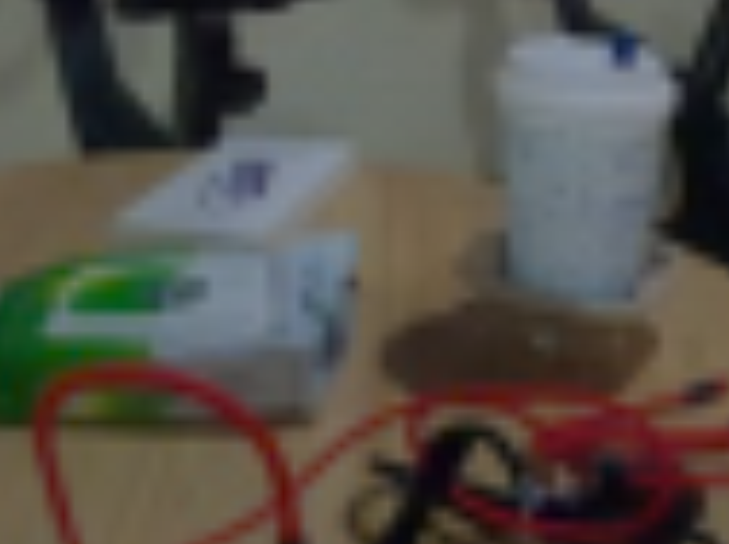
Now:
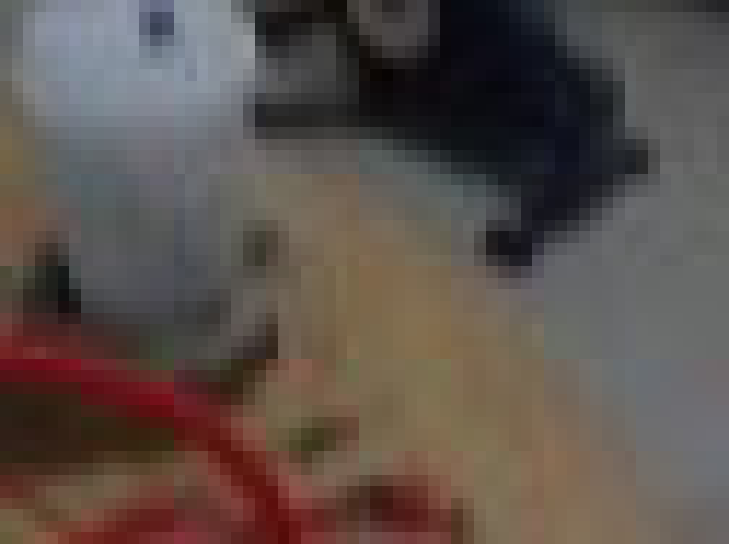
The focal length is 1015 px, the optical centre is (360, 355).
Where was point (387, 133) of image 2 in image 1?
hidden
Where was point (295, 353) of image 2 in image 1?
[671, 344]
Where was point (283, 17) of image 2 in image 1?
hidden
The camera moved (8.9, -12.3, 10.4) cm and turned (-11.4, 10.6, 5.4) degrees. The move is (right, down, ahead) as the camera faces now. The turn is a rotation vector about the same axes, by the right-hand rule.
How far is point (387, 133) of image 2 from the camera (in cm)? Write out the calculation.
Match in image 1: hidden, so can't triangulate
Depth ≈ 222.5 cm
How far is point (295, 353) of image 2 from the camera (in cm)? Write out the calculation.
Match in image 1: (671, 344)
Lens distortion: too large to triangulate
Depth ≈ 43.8 cm
